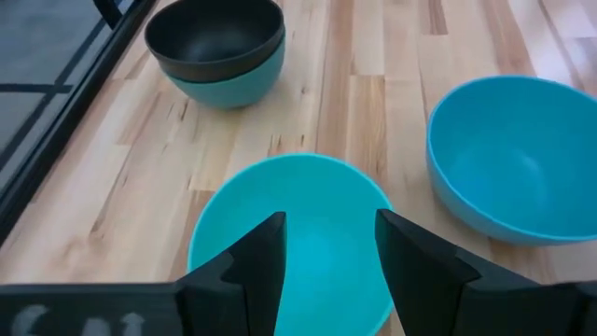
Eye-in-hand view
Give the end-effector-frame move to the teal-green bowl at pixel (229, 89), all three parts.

left: 8.7 centimeters, up: 2.8 centimeters, forward: 23.2 centimeters

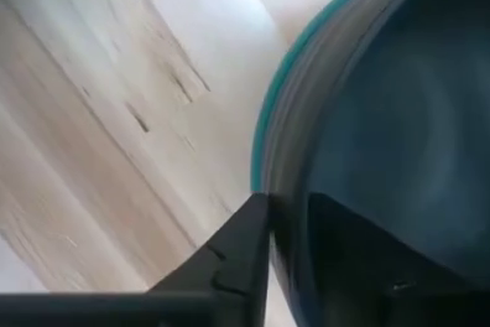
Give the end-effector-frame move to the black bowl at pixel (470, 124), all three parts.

right: 7.1 centimeters, up: 0.9 centimeters, forward: 4.3 centimeters

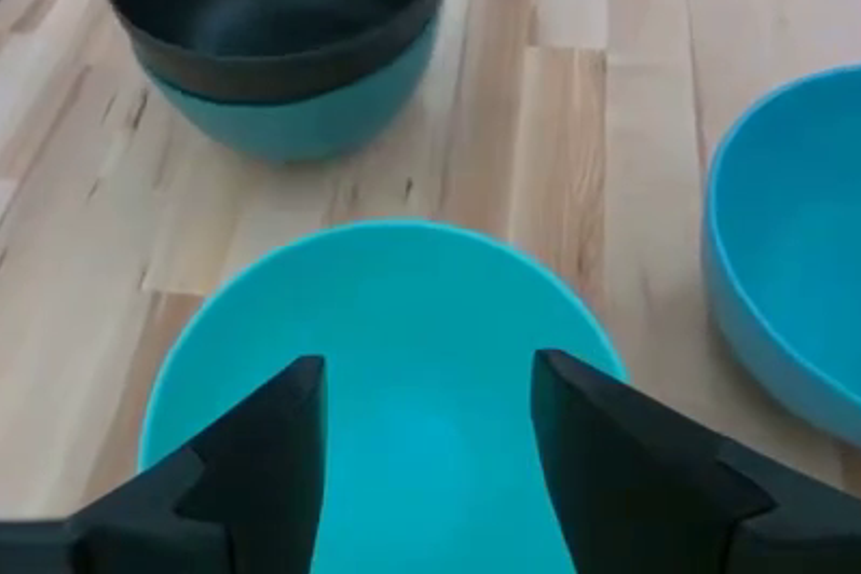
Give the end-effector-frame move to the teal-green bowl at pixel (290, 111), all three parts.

left: 4.1 centimeters, up: 1.4 centimeters, forward: 20.8 centimeters

